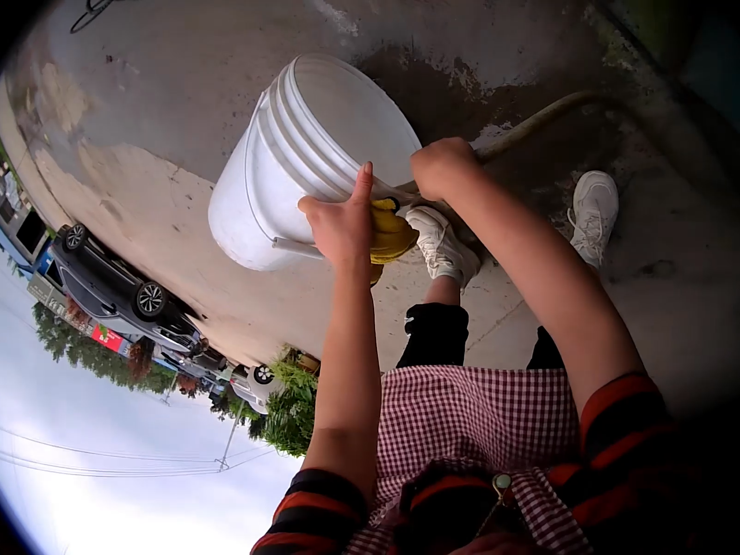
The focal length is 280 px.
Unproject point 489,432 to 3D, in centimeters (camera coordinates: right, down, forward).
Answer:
(16.0, 21.1, 31.8)

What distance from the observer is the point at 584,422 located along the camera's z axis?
0.16 meters

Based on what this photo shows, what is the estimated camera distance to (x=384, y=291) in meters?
1.10

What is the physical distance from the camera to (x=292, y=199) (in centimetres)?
41.0

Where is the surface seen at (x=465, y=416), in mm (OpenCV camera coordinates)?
(139, 203, 364)

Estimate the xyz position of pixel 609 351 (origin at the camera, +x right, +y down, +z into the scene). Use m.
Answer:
(0.183, 0.056, 0.155)

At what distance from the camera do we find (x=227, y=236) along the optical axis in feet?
1.60

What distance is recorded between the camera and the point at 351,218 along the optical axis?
0.32 metres

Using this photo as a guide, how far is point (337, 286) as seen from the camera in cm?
30.9

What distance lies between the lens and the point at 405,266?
3.027ft

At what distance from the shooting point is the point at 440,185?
0.831ft

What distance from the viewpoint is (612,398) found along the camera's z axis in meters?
0.14
